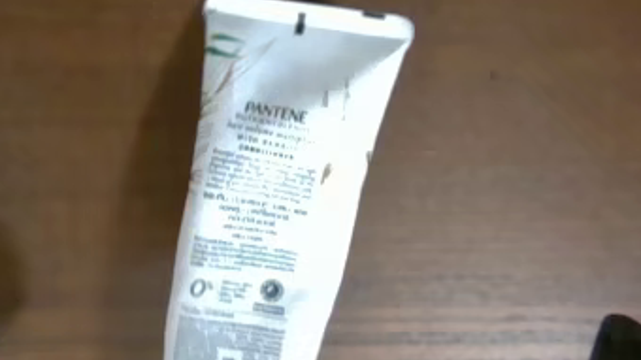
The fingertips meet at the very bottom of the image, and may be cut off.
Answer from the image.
**Quick check: fingertips to the white Pantene conditioner tube, along the approach axis, how far (inches)?**
Something like 4.5 inches.

**Which horizontal and vertical shift centers the end effector on the white Pantene conditioner tube (inches)?**
Jog 0.3 inches right and 0.4 inches up.

